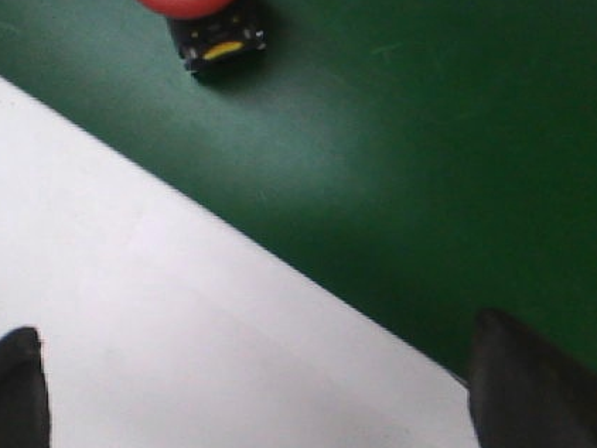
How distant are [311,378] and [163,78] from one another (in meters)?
0.15

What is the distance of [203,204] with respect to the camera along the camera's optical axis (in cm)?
25.1

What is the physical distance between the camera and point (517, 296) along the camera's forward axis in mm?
254

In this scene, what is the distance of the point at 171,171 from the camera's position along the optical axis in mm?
251

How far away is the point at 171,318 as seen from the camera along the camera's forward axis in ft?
1.05

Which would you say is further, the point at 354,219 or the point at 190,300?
the point at 190,300

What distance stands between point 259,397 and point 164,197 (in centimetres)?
10.1

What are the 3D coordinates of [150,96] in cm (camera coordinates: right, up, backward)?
(-5.4, 4.7, -25.1)

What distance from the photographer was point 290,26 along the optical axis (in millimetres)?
252

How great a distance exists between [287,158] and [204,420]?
137 mm

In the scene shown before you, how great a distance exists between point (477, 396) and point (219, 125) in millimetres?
160

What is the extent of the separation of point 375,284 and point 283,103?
73 mm

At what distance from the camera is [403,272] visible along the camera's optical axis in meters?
0.25

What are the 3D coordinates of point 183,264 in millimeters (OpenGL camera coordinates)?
(-53, -19, -320)

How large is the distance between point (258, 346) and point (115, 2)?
0.16 m

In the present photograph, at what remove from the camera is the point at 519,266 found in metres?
0.25

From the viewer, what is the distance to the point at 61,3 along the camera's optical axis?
0.821 feet

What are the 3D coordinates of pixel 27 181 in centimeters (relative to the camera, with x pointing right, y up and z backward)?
(-12.7, 2.0, -31.9)

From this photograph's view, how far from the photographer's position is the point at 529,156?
254 mm

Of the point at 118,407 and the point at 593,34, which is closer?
the point at 593,34
